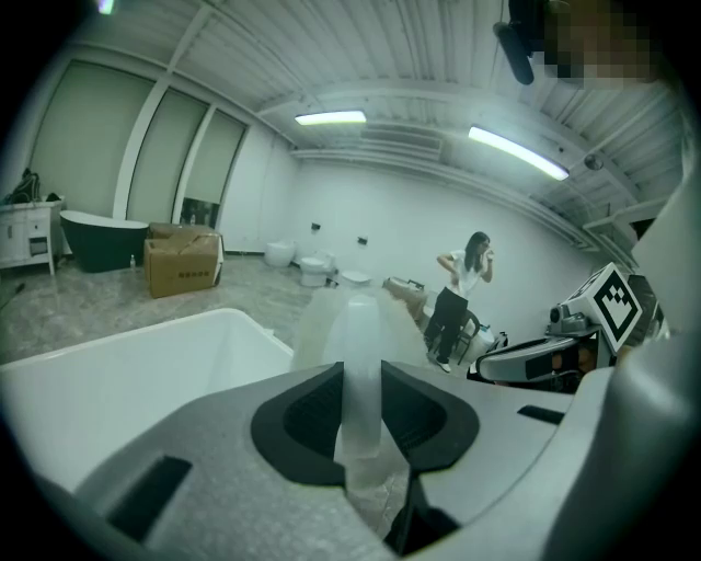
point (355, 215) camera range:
9.9 feet
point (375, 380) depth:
0.3 feet
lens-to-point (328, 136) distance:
8.5 feet
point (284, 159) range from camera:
9.9 feet
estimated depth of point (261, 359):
1.9 feet
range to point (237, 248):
9.9 feet
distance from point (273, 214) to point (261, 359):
12.1 feet
